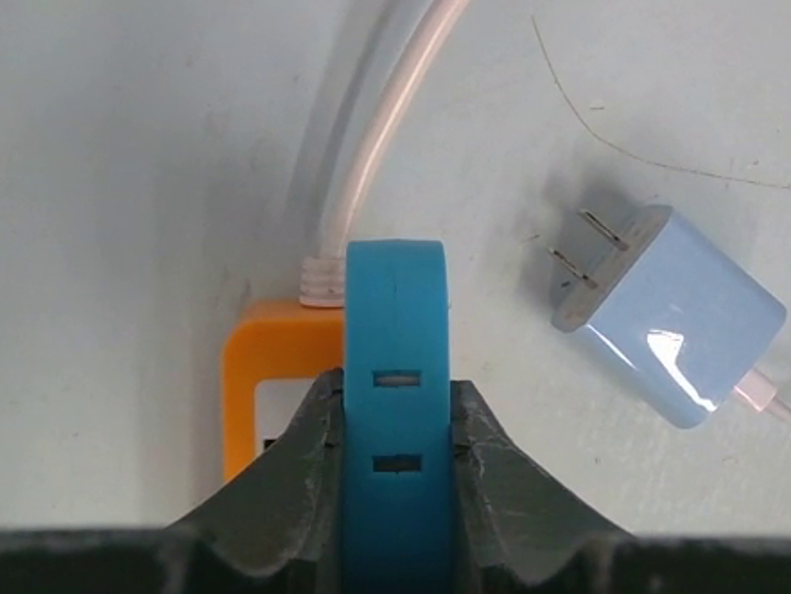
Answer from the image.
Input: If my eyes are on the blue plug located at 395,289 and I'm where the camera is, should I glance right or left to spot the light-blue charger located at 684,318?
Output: right
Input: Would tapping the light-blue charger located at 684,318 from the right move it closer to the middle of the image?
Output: yes
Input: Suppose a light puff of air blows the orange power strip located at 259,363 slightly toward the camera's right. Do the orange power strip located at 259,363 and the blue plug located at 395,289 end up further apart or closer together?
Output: closer together
